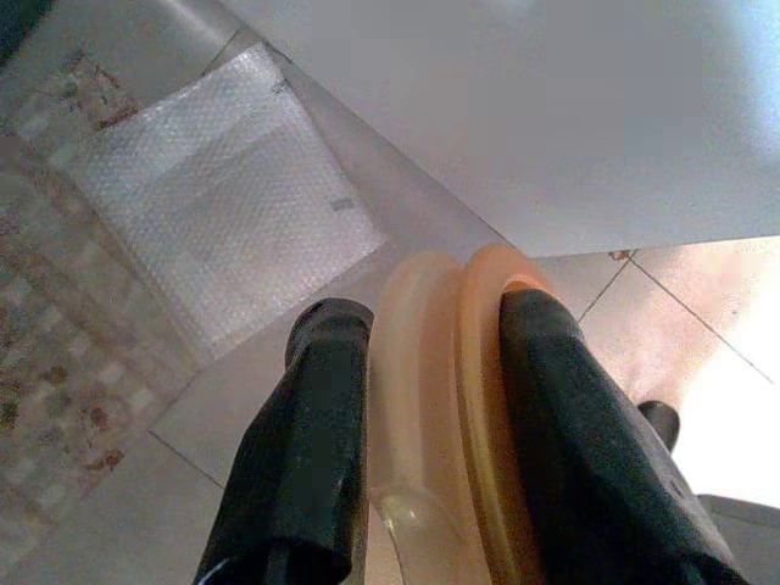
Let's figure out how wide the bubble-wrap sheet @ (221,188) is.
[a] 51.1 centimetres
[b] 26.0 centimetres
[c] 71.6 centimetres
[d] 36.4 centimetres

b

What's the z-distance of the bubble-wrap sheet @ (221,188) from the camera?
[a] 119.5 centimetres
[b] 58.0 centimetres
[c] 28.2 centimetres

b

